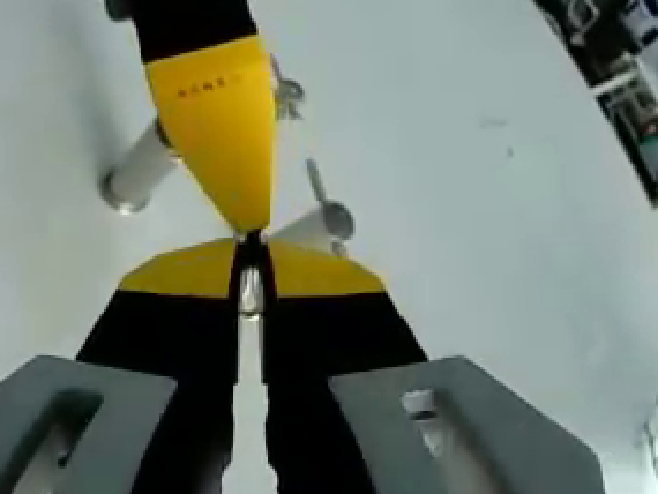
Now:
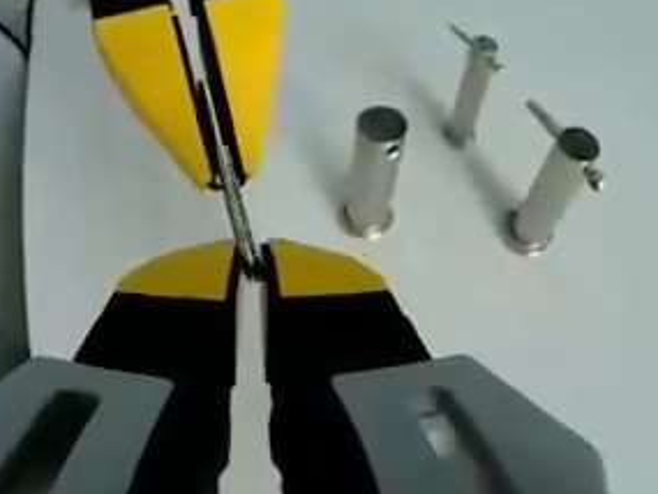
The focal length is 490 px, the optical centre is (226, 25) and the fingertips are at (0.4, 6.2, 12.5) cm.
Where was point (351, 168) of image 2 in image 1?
[131, 148]
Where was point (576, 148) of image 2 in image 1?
[333, 223]
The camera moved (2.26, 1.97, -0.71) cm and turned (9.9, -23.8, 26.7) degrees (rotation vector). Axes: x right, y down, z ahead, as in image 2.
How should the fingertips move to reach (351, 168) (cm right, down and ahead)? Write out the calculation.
Match in image 1: (131, 148)
Lens distortion: too large to triangulate
Depth by eye ≈ 18.4 cm
Right of the camera ≈ 4.9 cm
Down from the camera ≈ 5.6 cm
From the fingertips = (right, down, depth) - fingertips = (4.9, 5.6, 18.4) - (0.4, 6.2, 12.5) = (4.5, -0.6, 5.9) cm
Would the fingertips close on that exact spot? no
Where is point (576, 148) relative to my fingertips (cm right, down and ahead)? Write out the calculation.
Match in image 1: (333, 223)
Lens distortion: too large to triangulate
Depth by eye ≈ 14.3 cm
Right of the camera ≈ 12.9 cm
Down from the camera ≈ 4.5 cm
From the fingertips = (right, down, depth) - fingertips = (12.9, 4.5, 14.3) - (0.4, 6.2, 12.5) = (12.5, -1.7, 1.8) cm
Would the fingertips close on that exact spot? no
